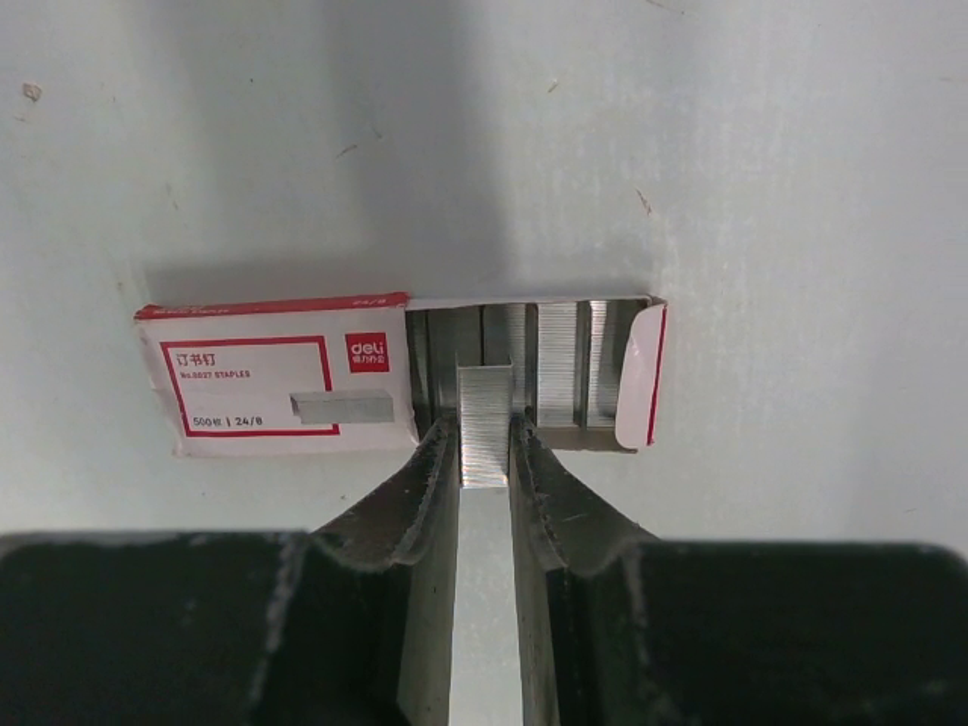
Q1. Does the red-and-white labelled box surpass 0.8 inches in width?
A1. yes

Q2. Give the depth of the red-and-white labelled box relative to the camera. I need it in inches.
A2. 5.6 inches

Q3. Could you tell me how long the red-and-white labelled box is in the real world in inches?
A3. 2.6 inches

